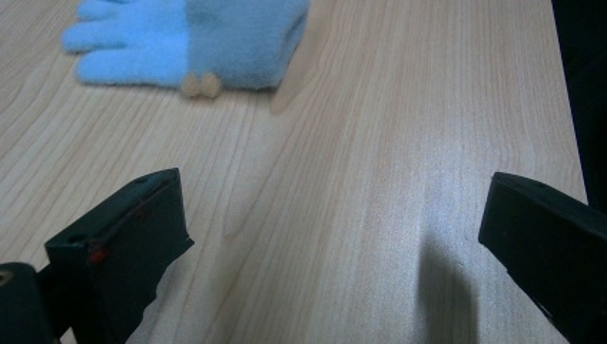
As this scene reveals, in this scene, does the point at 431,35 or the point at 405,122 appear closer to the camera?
the point at 405,122

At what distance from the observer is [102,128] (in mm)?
140

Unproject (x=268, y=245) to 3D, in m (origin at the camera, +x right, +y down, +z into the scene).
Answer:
(-0.013, 0.026, 0.112)

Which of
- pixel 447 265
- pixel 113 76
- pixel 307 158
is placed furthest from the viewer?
pixel 113 76

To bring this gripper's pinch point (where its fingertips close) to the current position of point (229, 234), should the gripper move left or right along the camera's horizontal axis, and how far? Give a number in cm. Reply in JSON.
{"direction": "left", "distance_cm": 3.7}

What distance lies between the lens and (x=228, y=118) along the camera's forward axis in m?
0.141

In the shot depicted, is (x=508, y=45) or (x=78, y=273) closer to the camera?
(x=78, y=273)

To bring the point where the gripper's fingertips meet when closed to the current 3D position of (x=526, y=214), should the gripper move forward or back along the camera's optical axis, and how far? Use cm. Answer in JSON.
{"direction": "back", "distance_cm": 4.1}

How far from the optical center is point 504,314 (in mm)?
100

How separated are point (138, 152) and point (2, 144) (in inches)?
2.52

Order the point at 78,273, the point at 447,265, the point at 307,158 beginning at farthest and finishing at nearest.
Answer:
the point at 307,158, the point at 447,265, the point at 78,273

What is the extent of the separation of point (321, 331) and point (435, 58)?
13.7 cm

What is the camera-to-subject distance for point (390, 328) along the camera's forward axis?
98mm

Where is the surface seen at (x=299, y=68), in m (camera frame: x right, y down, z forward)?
(-0.002, -0.052, 0.154)

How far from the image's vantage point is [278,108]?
14.2cm

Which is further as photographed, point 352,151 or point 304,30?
point 304,30

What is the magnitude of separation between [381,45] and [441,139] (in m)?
0.063

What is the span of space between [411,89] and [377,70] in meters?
0.019

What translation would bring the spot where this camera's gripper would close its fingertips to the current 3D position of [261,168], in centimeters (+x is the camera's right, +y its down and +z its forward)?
(-2.7, -0.9, 1.4)

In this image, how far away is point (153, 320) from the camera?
0.101m

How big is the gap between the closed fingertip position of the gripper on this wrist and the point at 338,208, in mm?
9

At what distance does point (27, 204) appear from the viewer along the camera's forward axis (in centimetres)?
12.3

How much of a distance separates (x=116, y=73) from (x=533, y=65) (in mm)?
204

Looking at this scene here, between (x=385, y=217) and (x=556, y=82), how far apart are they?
11.2cm

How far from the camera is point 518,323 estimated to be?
0.324 feet

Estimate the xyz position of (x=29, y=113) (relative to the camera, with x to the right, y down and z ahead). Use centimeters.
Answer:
(-13.0, -2.8, 14.7)

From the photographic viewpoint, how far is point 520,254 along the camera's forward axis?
0.075 m
